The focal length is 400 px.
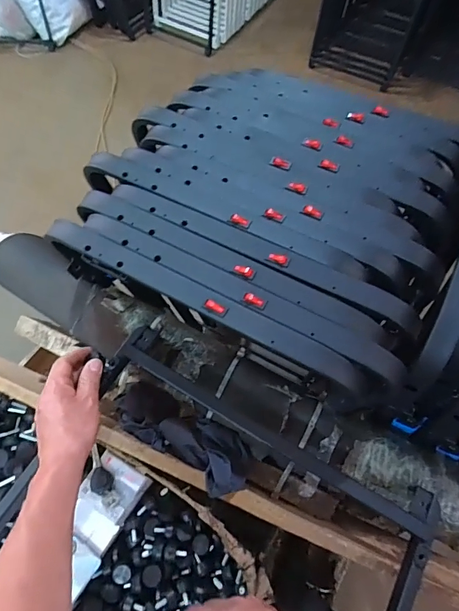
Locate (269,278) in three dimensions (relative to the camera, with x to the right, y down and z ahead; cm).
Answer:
(4.9, -3.3, 48.7)

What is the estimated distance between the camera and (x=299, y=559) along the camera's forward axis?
0.679m

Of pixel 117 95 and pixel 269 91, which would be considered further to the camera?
pixel 117 95

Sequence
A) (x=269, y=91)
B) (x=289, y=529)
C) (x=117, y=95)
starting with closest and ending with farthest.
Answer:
1. (x=289, y=529)
2. (x=269, y=91)
3. (x=117, y=95)

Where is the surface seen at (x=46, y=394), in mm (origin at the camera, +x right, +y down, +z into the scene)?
(-222, 108, 485)

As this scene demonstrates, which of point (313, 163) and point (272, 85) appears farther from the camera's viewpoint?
point (272, 85)

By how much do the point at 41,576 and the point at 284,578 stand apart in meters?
0.473

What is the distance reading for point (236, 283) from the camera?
1.581ft

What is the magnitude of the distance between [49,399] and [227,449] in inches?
10.24

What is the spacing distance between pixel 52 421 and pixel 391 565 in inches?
18.19

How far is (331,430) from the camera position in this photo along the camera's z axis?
0.571m

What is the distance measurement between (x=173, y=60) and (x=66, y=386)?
8.377ft

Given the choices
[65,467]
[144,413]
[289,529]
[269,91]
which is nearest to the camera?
[65,467]

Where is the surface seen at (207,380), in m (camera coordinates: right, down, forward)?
(-0.034, 0.117, 0.615)

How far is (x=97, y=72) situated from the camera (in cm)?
239.9

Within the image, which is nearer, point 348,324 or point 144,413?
point 348,324

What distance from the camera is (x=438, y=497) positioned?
54.6 cm

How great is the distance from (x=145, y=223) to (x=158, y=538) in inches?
19.09

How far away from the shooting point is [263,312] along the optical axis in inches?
18.23

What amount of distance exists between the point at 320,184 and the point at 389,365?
27.5 centimetres

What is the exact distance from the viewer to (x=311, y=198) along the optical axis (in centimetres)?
55.4

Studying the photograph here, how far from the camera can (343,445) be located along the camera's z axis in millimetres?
564

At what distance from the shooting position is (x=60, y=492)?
425 mm
